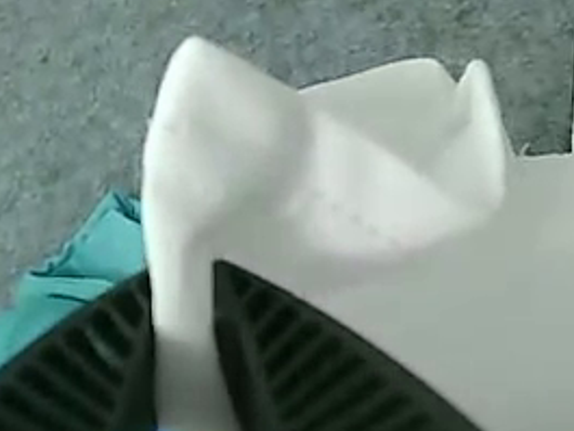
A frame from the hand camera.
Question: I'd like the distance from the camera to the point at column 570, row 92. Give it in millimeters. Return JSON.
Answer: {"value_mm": 305}

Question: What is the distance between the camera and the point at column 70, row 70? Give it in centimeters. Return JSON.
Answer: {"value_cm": 42.6}

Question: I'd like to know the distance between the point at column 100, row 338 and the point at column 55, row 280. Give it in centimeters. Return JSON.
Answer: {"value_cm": 23.9}

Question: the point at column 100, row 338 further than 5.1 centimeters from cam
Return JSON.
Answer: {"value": true}

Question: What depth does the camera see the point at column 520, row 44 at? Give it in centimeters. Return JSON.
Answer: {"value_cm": 32.1}

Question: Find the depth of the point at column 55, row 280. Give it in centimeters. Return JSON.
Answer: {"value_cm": 34.8}

